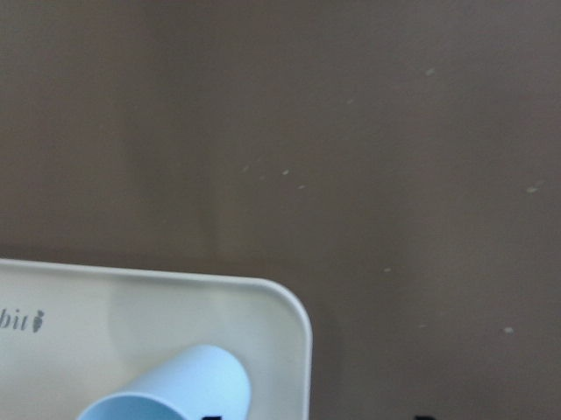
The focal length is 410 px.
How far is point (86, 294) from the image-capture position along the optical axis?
0.273 metres

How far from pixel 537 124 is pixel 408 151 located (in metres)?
0.067

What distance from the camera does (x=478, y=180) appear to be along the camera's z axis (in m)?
0.222

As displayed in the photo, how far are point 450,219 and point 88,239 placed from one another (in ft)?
0.751

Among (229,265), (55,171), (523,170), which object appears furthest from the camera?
(55,171)

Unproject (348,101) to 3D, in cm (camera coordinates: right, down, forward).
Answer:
(3.8, -6.2, 23.3)

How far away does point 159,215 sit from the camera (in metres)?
0.261

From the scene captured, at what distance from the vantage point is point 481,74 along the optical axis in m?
0.218

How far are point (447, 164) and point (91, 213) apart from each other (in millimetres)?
225

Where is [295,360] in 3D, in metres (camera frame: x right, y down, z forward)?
(0.009, 0.092, 0.244)

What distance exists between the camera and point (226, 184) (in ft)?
0.822

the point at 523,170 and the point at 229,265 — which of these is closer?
the point at 523,170

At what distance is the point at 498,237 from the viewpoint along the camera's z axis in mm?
221

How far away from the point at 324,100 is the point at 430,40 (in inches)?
2.57

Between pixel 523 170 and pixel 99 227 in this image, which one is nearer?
pixel 523 170

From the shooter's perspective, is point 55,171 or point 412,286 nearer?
point 412,286

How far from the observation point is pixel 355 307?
23.9 centimetres

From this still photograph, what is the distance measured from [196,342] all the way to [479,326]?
0.552 feet

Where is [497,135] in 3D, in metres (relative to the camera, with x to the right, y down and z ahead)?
(0.116, -0.040, 0.218)

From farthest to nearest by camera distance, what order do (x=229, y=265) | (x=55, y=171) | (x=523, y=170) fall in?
(x=55, y=171) > (x=229, y=265) > (x=523, y=170)

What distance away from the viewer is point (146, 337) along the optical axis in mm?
265

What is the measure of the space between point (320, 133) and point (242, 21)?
8.3cm

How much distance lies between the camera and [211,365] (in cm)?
22.8
